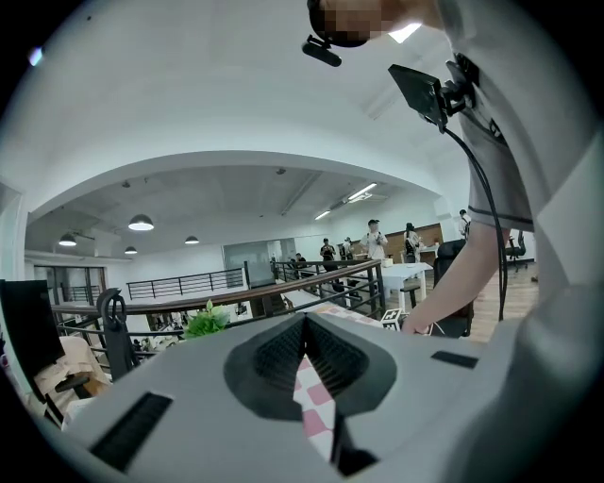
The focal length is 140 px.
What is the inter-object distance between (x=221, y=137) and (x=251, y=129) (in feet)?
1.038

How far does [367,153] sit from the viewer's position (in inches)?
70.43

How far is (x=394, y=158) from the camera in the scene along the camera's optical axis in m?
2.098

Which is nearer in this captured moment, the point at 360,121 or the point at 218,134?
the point at 218,134

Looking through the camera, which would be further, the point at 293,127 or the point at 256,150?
the point at 293,127

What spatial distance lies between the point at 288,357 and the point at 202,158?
151.2 cm

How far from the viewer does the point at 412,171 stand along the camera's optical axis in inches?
91.60

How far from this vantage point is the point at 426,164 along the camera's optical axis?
9.296 ft

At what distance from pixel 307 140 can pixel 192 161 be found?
3.922 ft

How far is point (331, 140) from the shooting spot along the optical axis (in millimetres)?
1554

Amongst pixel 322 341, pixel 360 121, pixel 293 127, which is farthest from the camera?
pixel 360 121

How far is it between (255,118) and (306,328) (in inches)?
73.75

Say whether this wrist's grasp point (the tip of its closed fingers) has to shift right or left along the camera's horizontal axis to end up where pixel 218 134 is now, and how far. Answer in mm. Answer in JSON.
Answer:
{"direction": "left", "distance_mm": 794}

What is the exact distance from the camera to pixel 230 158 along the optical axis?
110.6 cm

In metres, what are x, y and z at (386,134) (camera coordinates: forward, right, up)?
(2.186, 1.693, 2.180)

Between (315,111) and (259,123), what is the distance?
939 mm

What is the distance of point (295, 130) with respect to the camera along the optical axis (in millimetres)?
1372

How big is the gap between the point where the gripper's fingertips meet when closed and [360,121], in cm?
299.0

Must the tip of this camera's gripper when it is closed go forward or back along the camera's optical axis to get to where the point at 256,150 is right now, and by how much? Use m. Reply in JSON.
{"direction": "forward", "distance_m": 1.033}

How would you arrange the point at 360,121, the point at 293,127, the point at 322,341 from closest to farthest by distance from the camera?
the point at 322,341 → the point at 293,127 → the point at 360,121

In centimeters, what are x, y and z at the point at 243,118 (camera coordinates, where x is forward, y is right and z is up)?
(115.5, -62.3, 132.4)

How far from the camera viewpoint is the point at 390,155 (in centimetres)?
207.2

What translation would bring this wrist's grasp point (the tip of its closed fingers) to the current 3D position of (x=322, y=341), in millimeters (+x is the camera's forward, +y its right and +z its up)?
(-27, 6, -12)

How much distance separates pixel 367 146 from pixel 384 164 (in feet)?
1.284

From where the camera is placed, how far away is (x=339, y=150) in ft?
5.119

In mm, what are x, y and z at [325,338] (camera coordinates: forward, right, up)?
(80, 15, -61)
